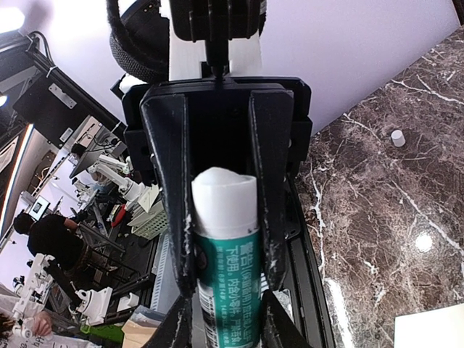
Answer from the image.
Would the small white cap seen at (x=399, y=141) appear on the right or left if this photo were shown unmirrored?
right
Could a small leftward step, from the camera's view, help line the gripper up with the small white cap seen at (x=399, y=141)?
no
